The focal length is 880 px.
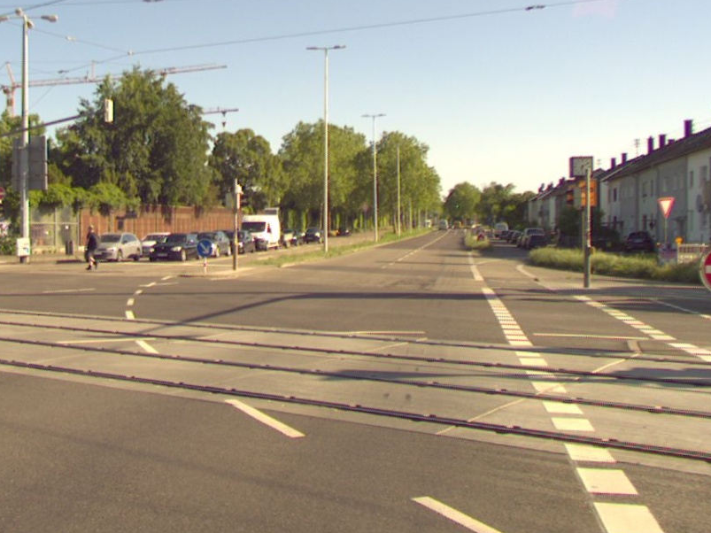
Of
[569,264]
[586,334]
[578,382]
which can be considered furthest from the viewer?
[569,264]

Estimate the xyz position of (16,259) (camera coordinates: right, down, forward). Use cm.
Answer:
(-1683, -23, 4198)

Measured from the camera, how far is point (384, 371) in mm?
9612

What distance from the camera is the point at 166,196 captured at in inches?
2751

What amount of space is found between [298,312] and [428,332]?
12.9 ft

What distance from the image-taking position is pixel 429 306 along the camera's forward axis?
59.5 ft

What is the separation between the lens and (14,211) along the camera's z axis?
167 feet

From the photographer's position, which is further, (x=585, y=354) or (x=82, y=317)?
(x=82, y=317)

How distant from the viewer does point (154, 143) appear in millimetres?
70487

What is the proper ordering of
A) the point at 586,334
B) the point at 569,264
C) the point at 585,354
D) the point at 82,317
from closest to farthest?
the point at 585,354 < the point at 586,334 < the point at 82,317 < the point at 569,264

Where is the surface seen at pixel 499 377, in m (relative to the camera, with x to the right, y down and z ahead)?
(1.35, 1.05, 9.28)

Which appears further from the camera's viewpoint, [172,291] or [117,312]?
[172,291]

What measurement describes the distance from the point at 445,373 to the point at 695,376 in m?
2.34

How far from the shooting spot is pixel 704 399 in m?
8.30

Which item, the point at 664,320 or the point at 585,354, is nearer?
the point at 585,354

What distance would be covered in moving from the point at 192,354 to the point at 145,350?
0.77m

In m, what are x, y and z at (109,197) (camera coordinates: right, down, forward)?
(-17.50, -4.70, 61.33)

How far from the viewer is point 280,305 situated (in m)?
18.4

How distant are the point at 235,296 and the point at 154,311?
402cm

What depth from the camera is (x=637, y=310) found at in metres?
18.1

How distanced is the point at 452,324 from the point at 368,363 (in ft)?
16.1

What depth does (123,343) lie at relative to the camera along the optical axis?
11930 millimetres

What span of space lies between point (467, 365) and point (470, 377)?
0.57 m
